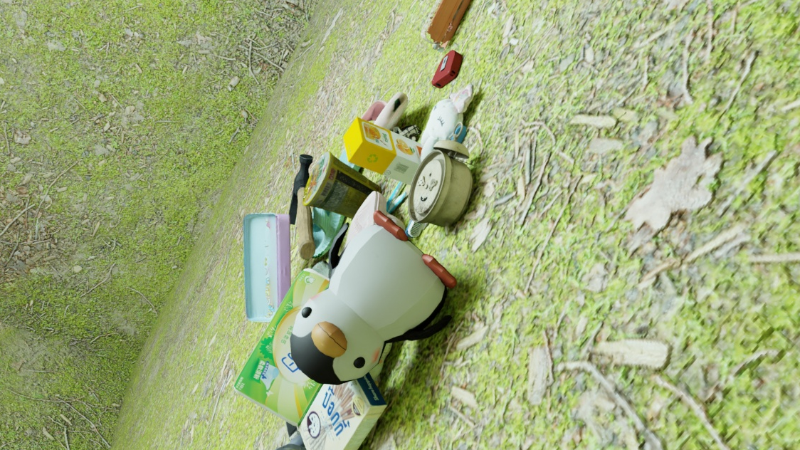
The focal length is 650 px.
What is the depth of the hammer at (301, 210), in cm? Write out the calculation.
Opposite edges: (300, 155), (303, 259)
Real size parallel to the image plane ≈ 19.1 cm
Size in the image = sqrt((303 - 300)^2 + (259 - 155)^2) = 104 px
Depth = focal length * real size / size in the image = 650 * 19.1 / 104 = 119.4 cm
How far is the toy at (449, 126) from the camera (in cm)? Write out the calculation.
Opposite edges: (472, 85), (420, 159)
Real size parallel to the image plane ≈ 12.7 cm
Size in the image = sqrt((472 - 420)^2 + (159 - 85)^2) = 90 px
Depth = focal length * real size / size in the image = 650 * 12.7 / 90 = 91.7 cm
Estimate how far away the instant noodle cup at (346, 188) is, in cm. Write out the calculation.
Opposite edges: (324, 153), (381, 191)
Real size parallel to the image plane ≈ 11.4 cm
Size in the image = sqrt((381 - 324)^2 + (191 - 153)^2) = 69 px
Depth = focal length * real size / size in the image = 650 * 11.4 / 69 = 107.4 cm
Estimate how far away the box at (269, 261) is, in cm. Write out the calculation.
Opposite edges: (266, 213), (266, 322)
Real size parallel to the image plane ≈ 20.9 cm
Size in the image = 322 - 213 = 109 px
Depth = focal length * real size / size in the image = 650 * 20.9 / 109 = 124.6 cm
